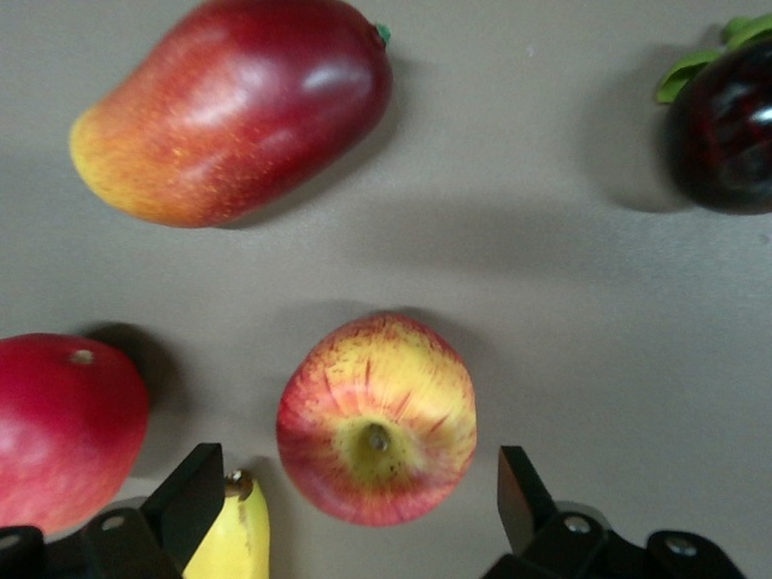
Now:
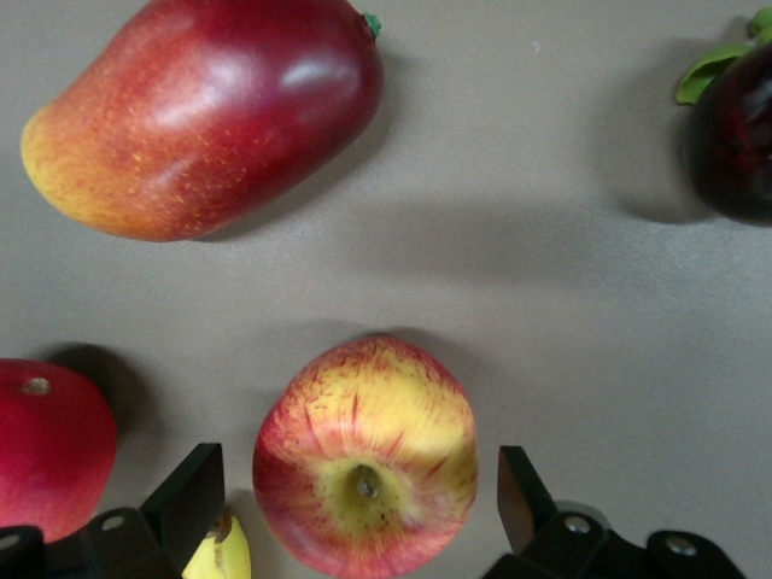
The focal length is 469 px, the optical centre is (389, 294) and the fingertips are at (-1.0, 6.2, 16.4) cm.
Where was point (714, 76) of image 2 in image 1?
[688, 79]
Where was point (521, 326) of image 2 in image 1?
[517, 306]
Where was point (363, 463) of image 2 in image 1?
[374, 421]
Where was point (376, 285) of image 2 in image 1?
[385, 268]
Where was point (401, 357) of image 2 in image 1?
[407, 330]
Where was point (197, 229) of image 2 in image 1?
[225, 216]
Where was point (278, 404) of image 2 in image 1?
[299, 370]
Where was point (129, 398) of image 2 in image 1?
[159, 372]
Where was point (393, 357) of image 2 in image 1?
[401, 330]
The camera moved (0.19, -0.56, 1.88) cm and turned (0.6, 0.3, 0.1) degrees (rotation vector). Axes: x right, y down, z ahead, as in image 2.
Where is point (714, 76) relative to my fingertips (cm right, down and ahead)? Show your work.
Match in image 1: (688, 79)
Lens distortion: small
With the camera's turn undone = (688, 79) rotated by (-0.6, -0.3, -0.1) degrees = (683, 85)
Disparity in x = 683 − 714 = -31 px
Pixels from centre = 683 − 389 = 294 px
Depth = (focal length × move right − pixels from centre × move ahead) / disparity = (469 × 0.19 − 294 × 1.88) / (-31) = (89.11 − 552.72) / (-31) = -463.61 / (-31) = 15.0 cm
Right of the camera ≈ 10.5 cm
Down from the camera ≈ -7.1 cm
Offset = (right, down, depth) − fingertips = (10.5, -7.1, 15.0) − (-1.0, 6.2, 16.4) = (11.5, -13.3, -1.4) cm
Would closing now pinch that exact spot? no
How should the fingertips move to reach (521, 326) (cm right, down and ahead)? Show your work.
Match in image 1: (517, 306)
Lens distortion: small
With the camera's turn undone = (517, 306) rotated by (-0.6, -0.3, -0.1) degrees = (514, 311)
Disparity in y = 311 − 326 = -15 px
Pixels from centre = 311 − 294 = 17 px
Depth = (focal length × move down − pixels from centre × move ahead) / disparity = (469 × (-0.56) − 17 × 1.88) / (-15) = (-262.64 − 31.96) / (-15) = -294.6 / (-15) = 19.6 cm
Right of the camera = (x − centre x) × depth / focal length = (521 − 389) × 19.6 / 469 = 5.5 cm
Down from the camera = (y − centre y) × depth / focal length = (326 − 294) × 19.6 / 469 = 1.3 cm
Offset = (right, down, depth) − fingertips = (5.5, 1.3, 19.6) − (-1.0, 6.2, 16.4) = (6.5, -4.9, 3.2) cm
Would closing now pinch that exact spot? no
